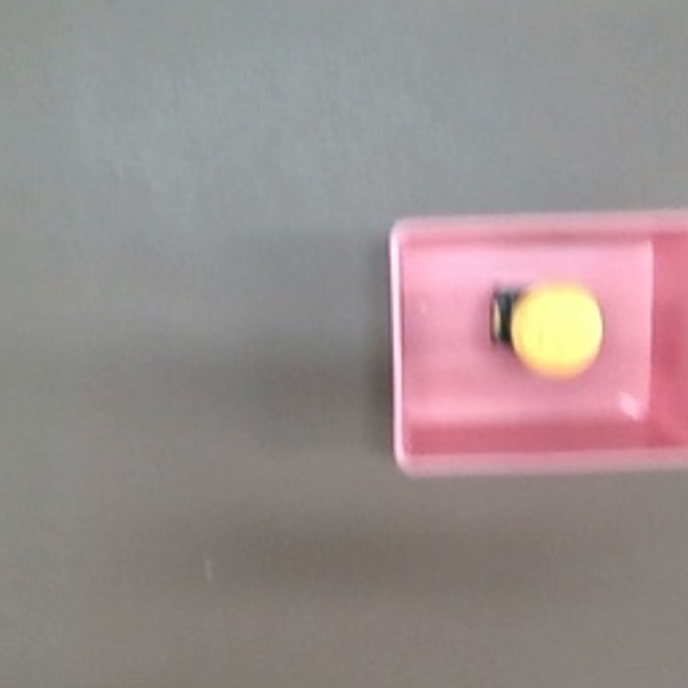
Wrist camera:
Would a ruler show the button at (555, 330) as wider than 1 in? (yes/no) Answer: yes
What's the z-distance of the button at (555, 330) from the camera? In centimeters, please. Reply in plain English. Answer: Along the camera's viewing axis, the button at (555, 330) is 44.7 cm out.
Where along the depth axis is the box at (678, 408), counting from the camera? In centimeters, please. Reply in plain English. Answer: The box at (678, 408) is at a depth of 50.1 cm.
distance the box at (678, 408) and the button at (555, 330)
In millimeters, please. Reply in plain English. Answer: A straight line from the box at (678, 408) to the button at (555, 330) would be 95 mm long.
